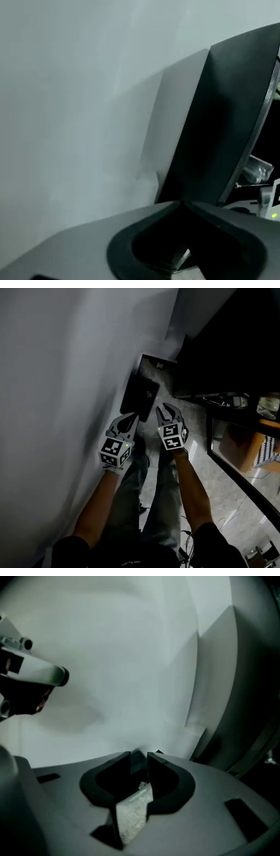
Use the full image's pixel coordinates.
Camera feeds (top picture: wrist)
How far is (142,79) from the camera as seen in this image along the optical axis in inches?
17.19

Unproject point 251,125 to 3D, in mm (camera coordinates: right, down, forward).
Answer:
(249, -34, 227)

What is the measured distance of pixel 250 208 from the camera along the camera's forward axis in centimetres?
14.0

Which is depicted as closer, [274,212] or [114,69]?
[274,212]

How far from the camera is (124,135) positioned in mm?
505

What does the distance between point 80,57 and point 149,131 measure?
1.256 feet

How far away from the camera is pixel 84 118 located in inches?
18.04

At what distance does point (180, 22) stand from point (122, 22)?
0.233m

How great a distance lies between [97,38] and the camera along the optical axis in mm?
367

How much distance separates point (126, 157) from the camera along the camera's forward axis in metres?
0.538

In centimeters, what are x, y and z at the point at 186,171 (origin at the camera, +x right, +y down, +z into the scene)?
(18.0, 12.8, 49.5)

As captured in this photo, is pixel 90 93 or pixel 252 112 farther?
pixel 90 93

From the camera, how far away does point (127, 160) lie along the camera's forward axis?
0.543m

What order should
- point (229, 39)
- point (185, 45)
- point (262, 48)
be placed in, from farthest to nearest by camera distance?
point (185, 45), point (229, 39), point (262, 48)

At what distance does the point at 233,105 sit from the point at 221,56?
0.233 m

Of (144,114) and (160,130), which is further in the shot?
(160,130)

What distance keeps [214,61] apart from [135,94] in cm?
33.1

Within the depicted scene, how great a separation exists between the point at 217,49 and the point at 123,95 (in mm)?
410

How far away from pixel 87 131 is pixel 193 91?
1.502 ft

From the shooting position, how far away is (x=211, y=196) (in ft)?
1.087

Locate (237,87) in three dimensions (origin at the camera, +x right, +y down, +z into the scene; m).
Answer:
(0.262, -0.150, 0.282)

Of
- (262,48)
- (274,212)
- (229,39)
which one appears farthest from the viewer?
(229,39)

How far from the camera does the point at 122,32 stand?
14.25 inches
